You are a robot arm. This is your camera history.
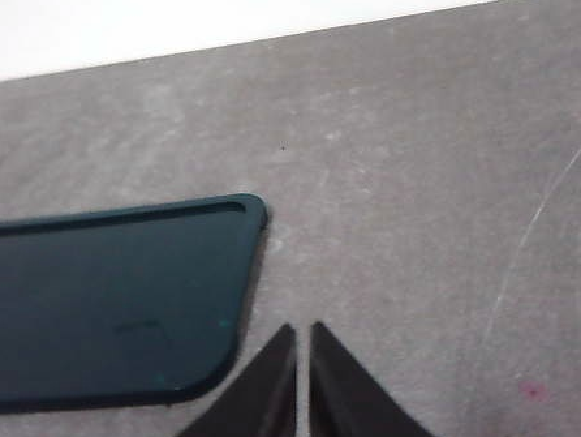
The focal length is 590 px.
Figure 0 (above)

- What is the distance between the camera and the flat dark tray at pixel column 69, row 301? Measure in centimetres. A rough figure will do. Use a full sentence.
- The flat dark tray at pixel column 69, row 301 has a depth from the camera of 35 centimetres.
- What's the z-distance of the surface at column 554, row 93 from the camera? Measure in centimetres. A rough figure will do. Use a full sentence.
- The z-distance from the camera to the surface at column 554, row 93 is 45 centimetres.
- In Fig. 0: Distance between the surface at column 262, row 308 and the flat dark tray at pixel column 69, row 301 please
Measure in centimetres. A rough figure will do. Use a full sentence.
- The distance separating the surface at column 262, row 308 and the flat dark tray at pixel column 69, row 301 is roughly 12 centimetres.
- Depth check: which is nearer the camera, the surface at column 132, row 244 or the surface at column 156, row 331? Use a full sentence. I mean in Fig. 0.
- Of the surface at column 132, row 244 and the surface at column 156, row 331, the shallower in depth is the surface at column 156, row 331.
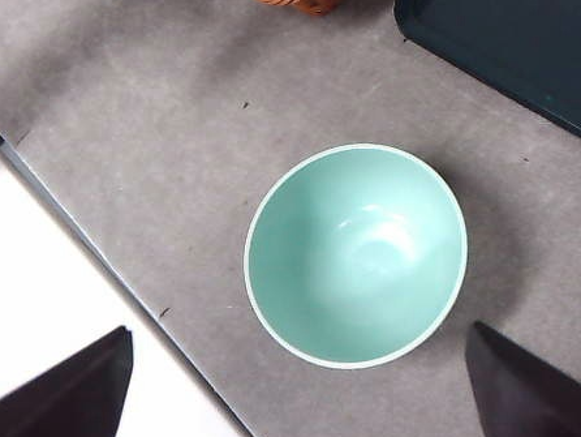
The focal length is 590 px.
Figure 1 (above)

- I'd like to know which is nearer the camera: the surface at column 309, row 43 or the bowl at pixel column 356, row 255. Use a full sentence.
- In this photo, of the surface at column 309, row 43 and the bowl at pixel column 356, row 255, the one closer to the camera is the bowl at pixel column 356, row 255.
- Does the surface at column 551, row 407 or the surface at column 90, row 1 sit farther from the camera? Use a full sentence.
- Comparing the surface at column 551, row 407 with the surface at column 90, row 1, the object at greater depth is the surface at column 90, row 1.
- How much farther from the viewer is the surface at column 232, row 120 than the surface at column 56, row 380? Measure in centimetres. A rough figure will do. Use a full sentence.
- From the viewpoint, the surface at column 232, row 120 is farther than the surface at column 56, row 380 by approximately 33 centimetres.
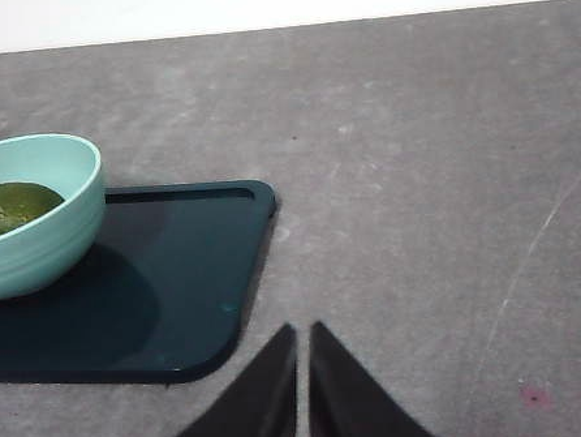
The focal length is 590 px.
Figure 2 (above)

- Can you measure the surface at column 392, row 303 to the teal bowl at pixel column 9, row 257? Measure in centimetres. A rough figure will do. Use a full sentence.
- The 3D distance between the surface at column 392, row 303 and the teal bowl at pixel column 9, row 257 comes to 19 centimetres.
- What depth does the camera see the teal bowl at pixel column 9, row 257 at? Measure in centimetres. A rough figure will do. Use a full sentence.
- The camera sees the teal bowl at pixel column 9, row 257 at a depth of 29 centimetres.
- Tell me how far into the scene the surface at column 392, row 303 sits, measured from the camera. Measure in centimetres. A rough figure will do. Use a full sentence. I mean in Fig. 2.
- The surface at column 392, row 303 appears at a camera distance of 29 centimetres.
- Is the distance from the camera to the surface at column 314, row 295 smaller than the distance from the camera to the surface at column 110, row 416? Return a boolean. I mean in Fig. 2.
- false
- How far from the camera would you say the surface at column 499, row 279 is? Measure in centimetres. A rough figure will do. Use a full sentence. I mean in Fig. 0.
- Measured from the camera, the surface at column 499, row 279 is 29 centimetres away.
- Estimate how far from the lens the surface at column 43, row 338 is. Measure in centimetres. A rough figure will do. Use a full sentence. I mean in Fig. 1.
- The depth of the surface at column 43, row 338 is 43 centimetres.
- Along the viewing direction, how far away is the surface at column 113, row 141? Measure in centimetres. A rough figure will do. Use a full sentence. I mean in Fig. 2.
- The depth of the surface at column 113, row 141 is 50 centimetres.
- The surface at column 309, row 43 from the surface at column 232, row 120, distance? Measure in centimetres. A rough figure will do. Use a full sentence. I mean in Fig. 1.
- Between the surface at column 309, row 43 and the surface at column 232, row 120, the distance is 8 centimetres.
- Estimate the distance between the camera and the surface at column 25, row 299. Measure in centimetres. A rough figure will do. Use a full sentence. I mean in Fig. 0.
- The distance between the lens and the surface at column 25, row 299 is 36 centimetres.
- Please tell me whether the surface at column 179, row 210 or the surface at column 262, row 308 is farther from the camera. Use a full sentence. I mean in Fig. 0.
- Ranking the surface at column 179, row 210 and the surface at column 262, row 308 by depth, the farther comes out as the surface at column 179, row 210.
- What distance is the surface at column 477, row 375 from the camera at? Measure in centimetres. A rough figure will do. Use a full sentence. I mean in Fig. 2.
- In camera coordinates, the surface at column 477, row 375 has a depth of 25 centimetres.
